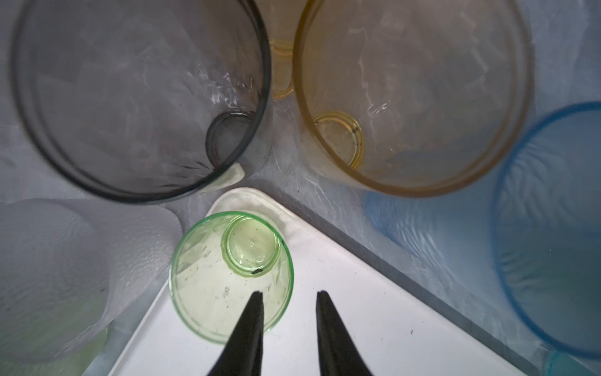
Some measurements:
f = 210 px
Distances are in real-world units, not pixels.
The Euclidean distance from the point at (x=130, y=333) to the point at (x=458, y=297) measures 32.2 cm.
Measured from the camera, the point at (x=130, y=333) sits behind the point at (x=493, y=271) by 13.0 cm.
The camera sees the point at (x=458, y=297) at a depth of 21.1 cm.
